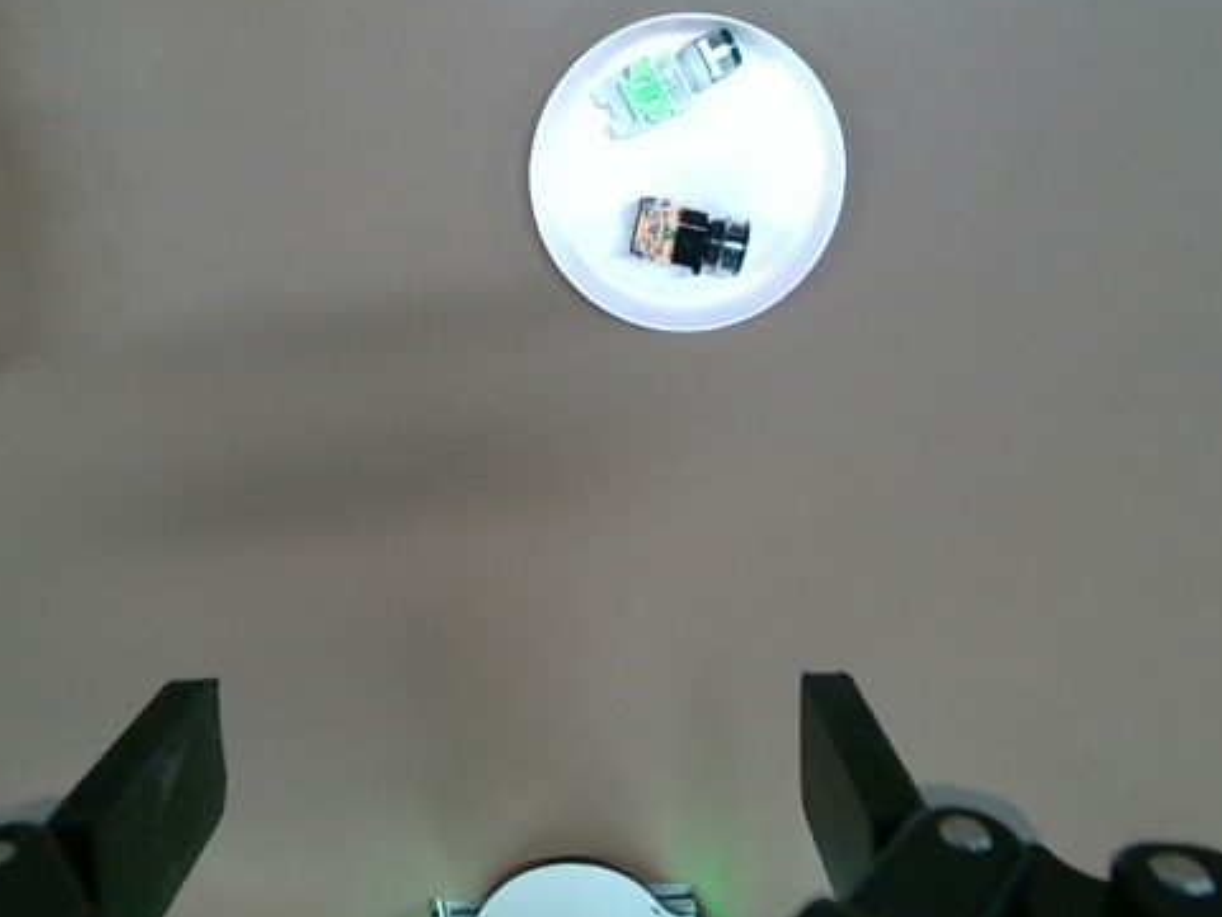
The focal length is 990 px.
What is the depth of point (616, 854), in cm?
69.6
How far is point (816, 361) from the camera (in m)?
0.615
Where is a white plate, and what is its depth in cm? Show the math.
Pixel: (758, 148)
Opposite edges: (574, 285), (801, 58)
Size in pixels = sqrt((801 - 574)^2 + (285 - 58)^2) = 321 px
Physical size ≈ 18.5 cm
Distance = focal length * physical size / size in pixels = 990 * 18.5 / 321 = 57.1 cm
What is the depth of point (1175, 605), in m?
0.649
